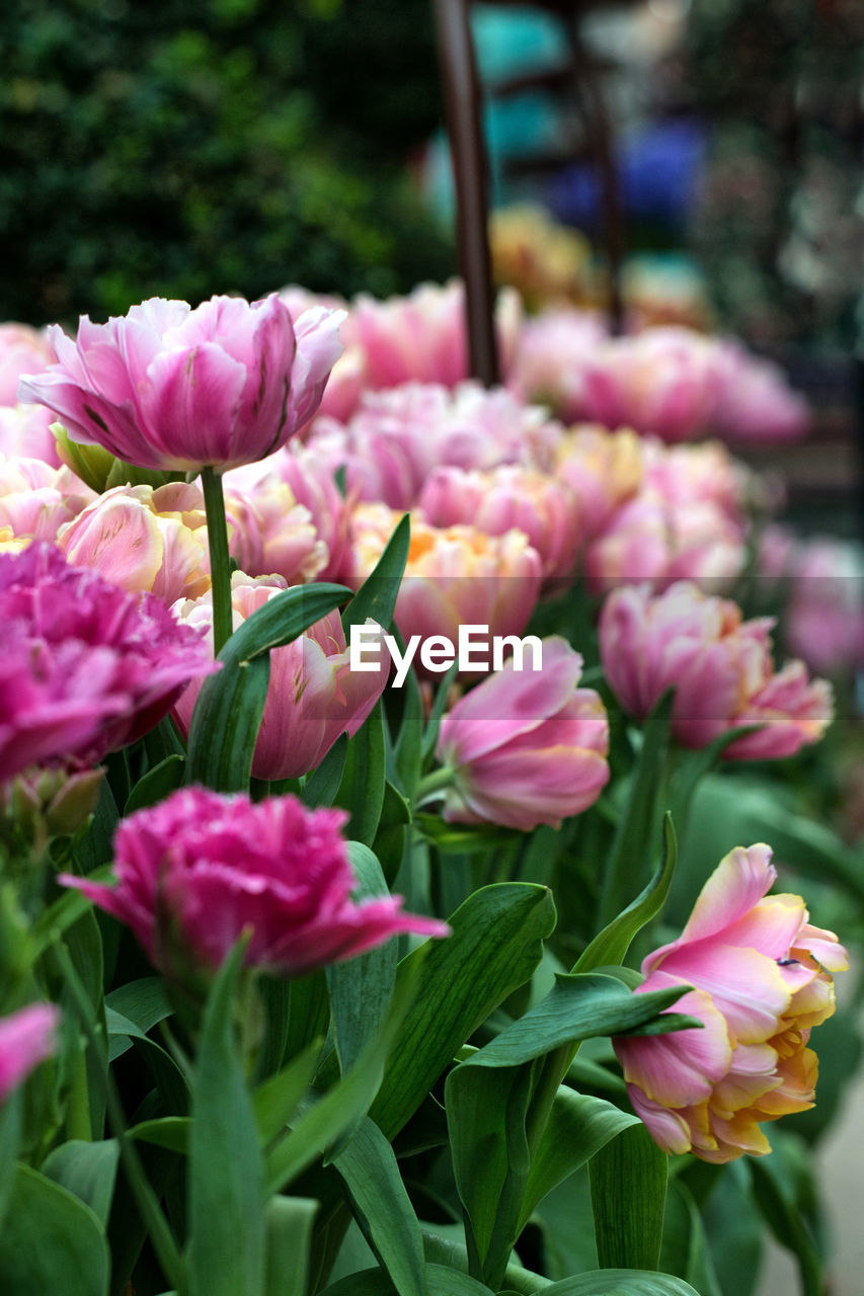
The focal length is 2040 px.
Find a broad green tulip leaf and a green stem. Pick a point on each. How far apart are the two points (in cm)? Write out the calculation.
Broad green tulip leaf: pixel (461, 989), depth ~ 58.4 cm
Green stem: pixel (218, 558), depth ~ 57.7 cm
Offset in the image plane ~ 14.1 cm
Depth offset = 58.4 - 57.7 = 0.7 cm
Total distance = sqrt(offset in the image plane**2 + depth offset**2) = sqrt(14.1**2 + 0.7**2) = 14.1 cm
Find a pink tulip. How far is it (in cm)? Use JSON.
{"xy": [241, 887], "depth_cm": 44.8}
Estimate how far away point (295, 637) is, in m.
0.546
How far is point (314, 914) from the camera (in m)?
0.452
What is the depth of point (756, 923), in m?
0.572
